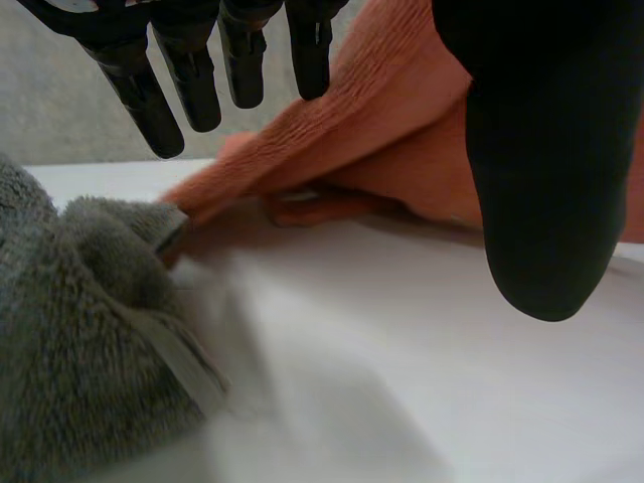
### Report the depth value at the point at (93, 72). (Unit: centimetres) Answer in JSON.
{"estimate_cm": 48.3}

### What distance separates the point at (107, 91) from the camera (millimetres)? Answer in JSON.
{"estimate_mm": 499}

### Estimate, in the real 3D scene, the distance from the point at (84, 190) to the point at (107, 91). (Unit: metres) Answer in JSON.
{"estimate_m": 0.143}

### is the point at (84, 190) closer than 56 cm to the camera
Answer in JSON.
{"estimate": true}

